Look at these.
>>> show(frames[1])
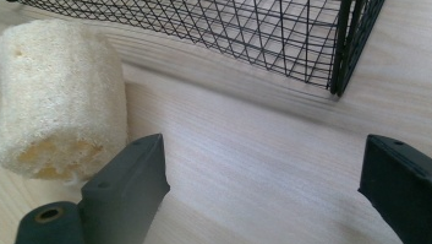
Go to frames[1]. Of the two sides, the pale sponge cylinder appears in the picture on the left.
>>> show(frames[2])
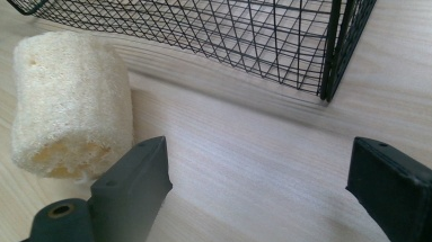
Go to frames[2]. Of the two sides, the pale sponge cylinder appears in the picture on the left.
